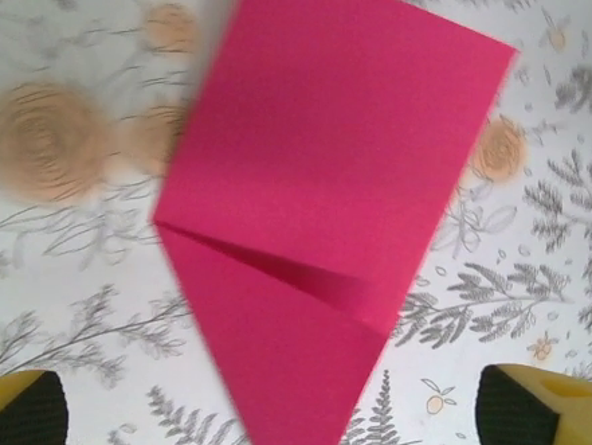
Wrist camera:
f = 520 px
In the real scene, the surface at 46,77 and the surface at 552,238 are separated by 231 millimeters, point to point.
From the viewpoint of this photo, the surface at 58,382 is 91 millimeters away.
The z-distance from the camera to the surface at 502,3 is 238 millimeters.
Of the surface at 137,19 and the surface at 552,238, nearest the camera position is the surface at 137,19.
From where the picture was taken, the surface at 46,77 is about 164 millimeters away.
